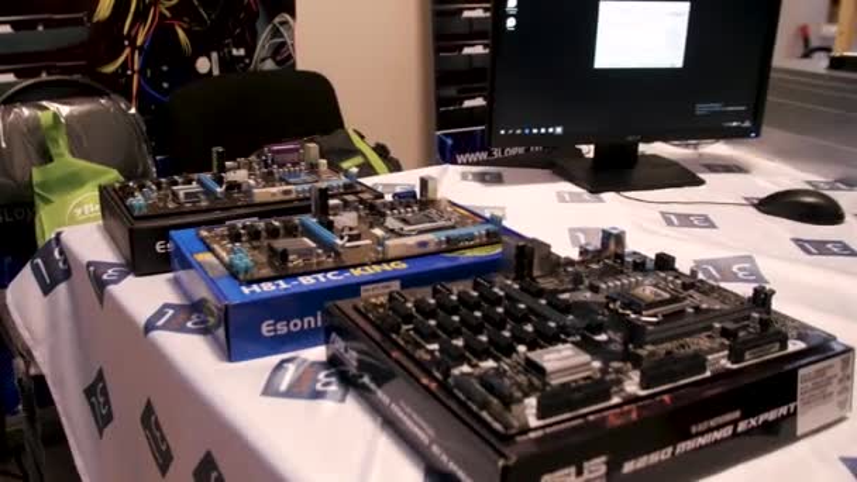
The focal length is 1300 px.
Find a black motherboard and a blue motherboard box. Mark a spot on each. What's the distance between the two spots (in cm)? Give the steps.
Black motherboard: at (574, 331), depth ≈ 99.0 cm
Blue motherboard box: at (300, 296), depth ≈ 108.9 cm
Difference across the image ≈ 21.9 cm
Depth difference = 108.9 - 99.0 = 9.9 cm
Total distance = √(difference across the image² + depth difference²) = √(21.9² + 9.9²) = 24.0 cm
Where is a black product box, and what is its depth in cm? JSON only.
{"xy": [155, 229], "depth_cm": 122.9}
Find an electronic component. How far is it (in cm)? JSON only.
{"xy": [354, 236], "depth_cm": 117.8}
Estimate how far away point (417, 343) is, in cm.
98.4
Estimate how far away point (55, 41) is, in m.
2.082
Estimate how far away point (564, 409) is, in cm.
90.1
